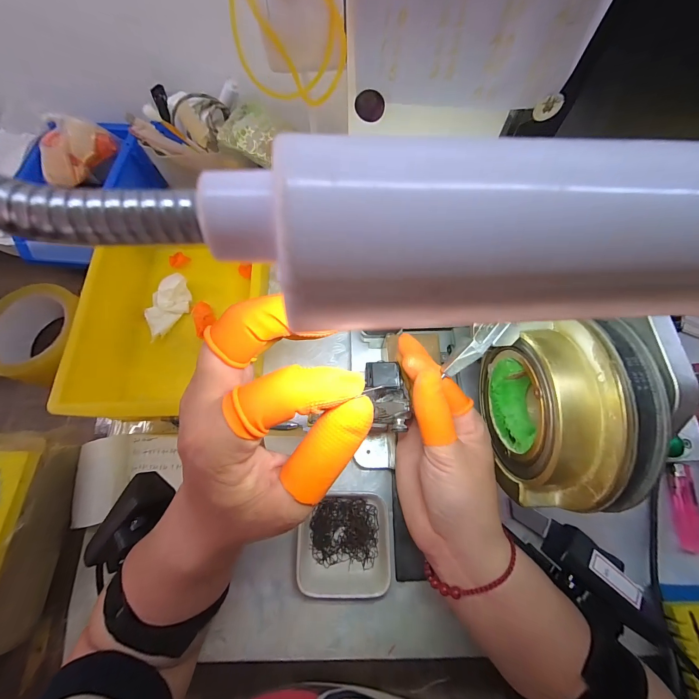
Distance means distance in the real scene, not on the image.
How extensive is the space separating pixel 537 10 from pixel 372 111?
5.7 centimetres

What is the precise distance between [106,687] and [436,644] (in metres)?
0.24

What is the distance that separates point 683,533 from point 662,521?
0.084 feet

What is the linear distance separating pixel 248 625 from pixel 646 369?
1.158 feet

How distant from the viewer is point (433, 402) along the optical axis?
0.600ft

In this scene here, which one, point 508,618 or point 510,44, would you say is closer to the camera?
point 510,44

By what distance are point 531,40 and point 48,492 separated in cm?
43.8

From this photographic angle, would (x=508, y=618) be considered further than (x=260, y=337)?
Yes

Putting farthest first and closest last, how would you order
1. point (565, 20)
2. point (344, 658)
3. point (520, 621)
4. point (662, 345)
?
point (344, 658), point (520, 621), point (662, 345), point (565, 20)

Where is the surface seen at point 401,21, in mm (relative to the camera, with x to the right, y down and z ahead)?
(16, -104, 99)

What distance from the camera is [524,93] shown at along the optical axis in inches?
4.57

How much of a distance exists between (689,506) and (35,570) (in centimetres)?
60.3

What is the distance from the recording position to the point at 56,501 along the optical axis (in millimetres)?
289

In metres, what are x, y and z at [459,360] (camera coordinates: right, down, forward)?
(0.067, 0.007, 0.190)

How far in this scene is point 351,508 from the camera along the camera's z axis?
301 mm

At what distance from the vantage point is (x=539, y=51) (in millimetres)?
105

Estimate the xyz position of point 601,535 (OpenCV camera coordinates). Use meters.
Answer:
(0.244, 0.181, 0.304)

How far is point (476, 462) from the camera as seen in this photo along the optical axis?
18.7 centimetres

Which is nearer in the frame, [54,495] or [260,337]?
[260,337]

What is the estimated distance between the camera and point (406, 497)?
211 mm

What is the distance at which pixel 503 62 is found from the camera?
0.354ft

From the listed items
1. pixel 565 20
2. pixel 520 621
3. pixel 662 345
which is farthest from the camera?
pixel 520 621

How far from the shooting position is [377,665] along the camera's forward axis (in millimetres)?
271
